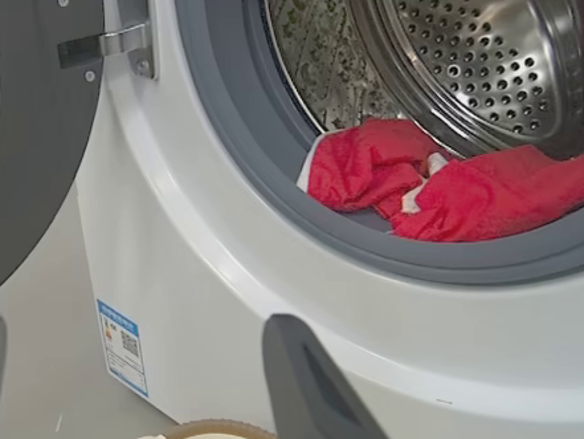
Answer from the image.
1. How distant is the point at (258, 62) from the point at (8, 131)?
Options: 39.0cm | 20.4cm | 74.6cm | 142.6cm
20.4cm
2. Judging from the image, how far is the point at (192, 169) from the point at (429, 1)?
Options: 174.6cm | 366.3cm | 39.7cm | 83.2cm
39.7cm
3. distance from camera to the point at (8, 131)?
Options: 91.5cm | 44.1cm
44.1cm
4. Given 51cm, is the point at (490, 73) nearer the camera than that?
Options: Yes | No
No
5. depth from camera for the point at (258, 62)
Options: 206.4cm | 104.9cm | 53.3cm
53.3cm
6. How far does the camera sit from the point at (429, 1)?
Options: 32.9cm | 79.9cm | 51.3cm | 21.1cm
79.9cm
